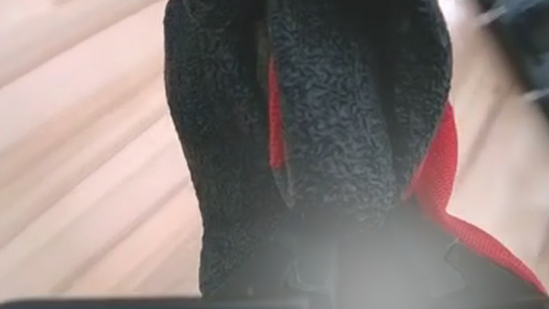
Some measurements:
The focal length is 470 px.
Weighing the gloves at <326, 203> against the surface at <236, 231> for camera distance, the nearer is the gloves at <326, 203>.
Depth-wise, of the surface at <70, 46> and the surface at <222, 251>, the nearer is the surface at <222, 251>.
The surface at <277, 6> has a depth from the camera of 8.1 cm.
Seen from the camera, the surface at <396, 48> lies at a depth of 8.2 cm.
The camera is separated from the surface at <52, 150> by 23.8 cm.
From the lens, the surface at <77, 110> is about 24.8 cm away.
